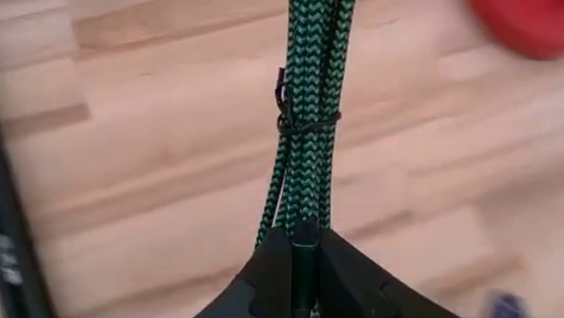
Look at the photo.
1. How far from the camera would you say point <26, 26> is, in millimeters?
258 millimeters.
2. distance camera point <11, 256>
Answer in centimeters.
21.6 centimeters.
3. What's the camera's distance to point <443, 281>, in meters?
0.292 meters.
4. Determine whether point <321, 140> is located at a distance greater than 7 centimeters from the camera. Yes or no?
Yes.
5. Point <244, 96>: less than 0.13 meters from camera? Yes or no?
No.
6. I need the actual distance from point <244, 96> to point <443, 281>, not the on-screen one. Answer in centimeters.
20.6 centimeters.
